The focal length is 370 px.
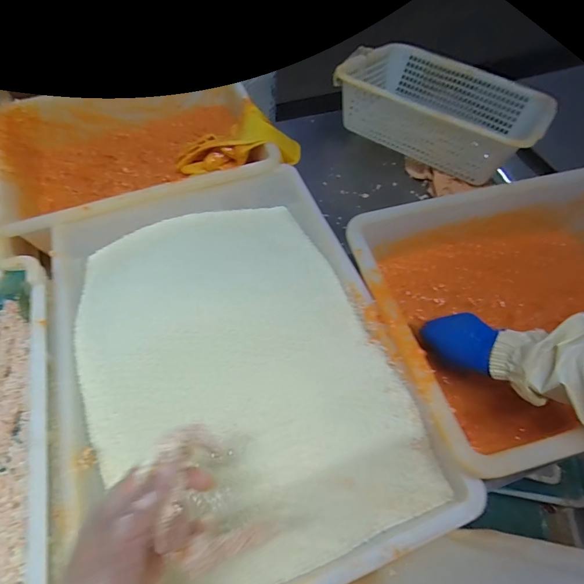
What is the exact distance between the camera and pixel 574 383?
0.36m

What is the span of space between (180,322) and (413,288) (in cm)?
38.8

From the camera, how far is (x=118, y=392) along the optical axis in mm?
466

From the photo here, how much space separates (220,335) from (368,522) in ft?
0.92

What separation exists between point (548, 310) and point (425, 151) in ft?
1.36

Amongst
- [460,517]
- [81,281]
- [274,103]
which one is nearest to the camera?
[460,517]

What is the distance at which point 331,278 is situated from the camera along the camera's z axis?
0.57 m

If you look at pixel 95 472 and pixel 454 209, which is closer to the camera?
pixel 95 472

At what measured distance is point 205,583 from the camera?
15.42 inches

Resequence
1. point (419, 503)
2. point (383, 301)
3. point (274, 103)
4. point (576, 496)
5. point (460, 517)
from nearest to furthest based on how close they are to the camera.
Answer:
1. point (460, 517)
2. point (419, 503)
3. point (383, 301)
4. point (576, 496)
5. point (274, 103)

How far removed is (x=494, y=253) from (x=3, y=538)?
2.645 feet

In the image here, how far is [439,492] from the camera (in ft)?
1.39

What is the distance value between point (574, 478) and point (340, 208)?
1104 mm

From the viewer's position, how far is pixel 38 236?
622 millimetres

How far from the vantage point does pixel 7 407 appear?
428mm

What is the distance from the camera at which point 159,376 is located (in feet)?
1.53

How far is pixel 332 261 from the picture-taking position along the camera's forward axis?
59.1 centimetres

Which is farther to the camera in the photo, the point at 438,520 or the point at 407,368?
the point at 407,368

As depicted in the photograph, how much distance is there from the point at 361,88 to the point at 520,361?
0.69 metres

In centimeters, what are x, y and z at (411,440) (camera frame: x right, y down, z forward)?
(14.2, 17.7, 43.6)

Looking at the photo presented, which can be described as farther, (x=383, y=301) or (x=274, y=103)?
(x=274, y=103)

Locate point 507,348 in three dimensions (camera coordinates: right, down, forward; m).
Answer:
(0.244, 0.063, 0.415)

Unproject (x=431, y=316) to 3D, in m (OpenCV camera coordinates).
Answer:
(0.229, 0.040, 0.600)
